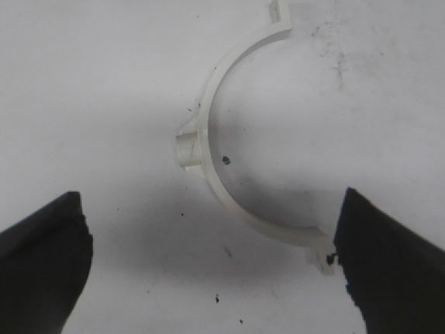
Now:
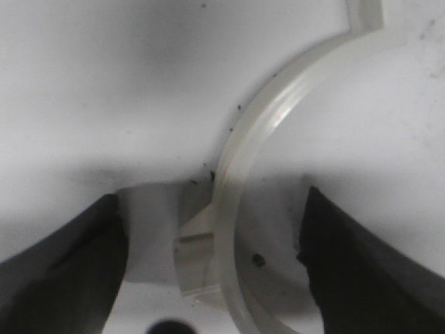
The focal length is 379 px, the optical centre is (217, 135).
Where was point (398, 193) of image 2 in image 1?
[307, 121]
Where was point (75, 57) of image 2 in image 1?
[131, 41]
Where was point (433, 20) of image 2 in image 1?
[318, 26]
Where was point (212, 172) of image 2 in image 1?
[199, 104]
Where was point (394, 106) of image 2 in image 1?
[301, 71]
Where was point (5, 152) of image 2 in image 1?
[90, 88]
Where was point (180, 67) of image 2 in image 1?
[184, 47]
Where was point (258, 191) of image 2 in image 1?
[226, 117]
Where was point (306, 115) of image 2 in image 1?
[252, 74]
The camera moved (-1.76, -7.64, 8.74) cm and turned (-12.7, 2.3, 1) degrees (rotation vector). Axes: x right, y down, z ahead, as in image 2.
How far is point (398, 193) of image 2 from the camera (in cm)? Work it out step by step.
Match in image 1: (307, 121)
Lens distortion: small
Without the rotation = (307, 121) rotated by (12.7, -2.3, -1) degrees = (293, 34)
Shift in y = 34 - 193 = -159 px
Pixels from centre = 34 - 135 = -101 px
Depth = (focal length · move down - pixels from centre · move ahead) / shift = (379 · (-7.64) - (-101) · 8.74) / (-159) = (-2895.56 - (-882.74)) / (-159) = -2012.82 / (-159) = 12.7 cm
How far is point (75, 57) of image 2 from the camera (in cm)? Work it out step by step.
Match in image 1: (131, 41)
Lens distortion: small
Without the rotation = (131, 41) rotated by (12.7, -2.3, -1) degrees = (104, -55)
Shift in y = -55 - 57 = -112 px
Pixels from centre = -55 - 135 = -190 px
Depth = (focal length · move down - pixels from centre · move ahead) / shift = (379 · (-7.64) - (-190) · 8.74) / (-112) = (-2895.56 - (-1660.6)) / (-112) = -1234.96 / (-112) = 11.0 cm
